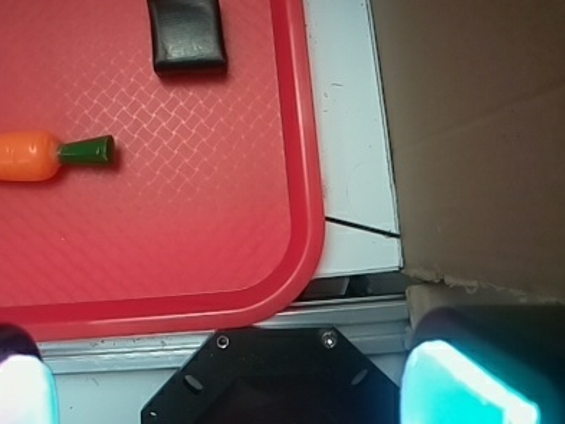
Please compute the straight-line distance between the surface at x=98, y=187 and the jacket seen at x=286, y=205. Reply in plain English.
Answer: I can't spot any jacket.
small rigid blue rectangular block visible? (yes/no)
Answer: No
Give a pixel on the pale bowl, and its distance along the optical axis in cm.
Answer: I can't answer that: there isn't a pale bowl in the photo.
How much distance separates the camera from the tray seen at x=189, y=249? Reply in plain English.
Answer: The tray seen at x=189, y=249 sits 30.4 centimeters from the camera.
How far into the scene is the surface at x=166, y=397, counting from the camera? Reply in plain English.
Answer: The distance from the camera to the surface at x=166, y=397 is 27.7 centimeters.
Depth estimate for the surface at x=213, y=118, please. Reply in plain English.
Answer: Looking through the camera, the surface at x=213, y=118 is about 30.7 centimeters away.
